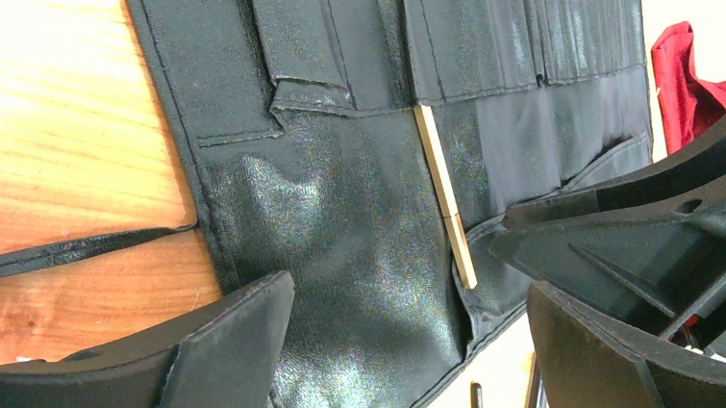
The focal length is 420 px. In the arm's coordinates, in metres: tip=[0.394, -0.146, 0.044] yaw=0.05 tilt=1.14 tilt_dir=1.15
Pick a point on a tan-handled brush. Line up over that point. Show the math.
Tan-handled brush: pixel (428, 134)
Where the gripper would land: (352, 282)
Error right in the image ≈ 0.037 m
Error up in the image ≈ 0.070 m
Image right, in the arm's axes = (cos(yaw), sin(yaw)) = (cos(0.05), sin(0.05)) = (0.999, 0.050)
Image up, in the arm's axes = (-sin(yaw), cos(yaw)) = (-0.050, 0.999)
Move = error right * image right + error up * image up = 0.037 * (0.999, 0.050) + 0.070 * (-0.050, 0.999) = (0.033, 0.072) m
New position = tip + move = (0.394, -0.146) + (0.033, 0.072) = (0.427, -0.074) m
Length of the move = sqrt(0.033^2 + 0.072^2) = 0.079 m
Lined up to begin with (within 0.02 m)? 0.079 >= 0.02, so no
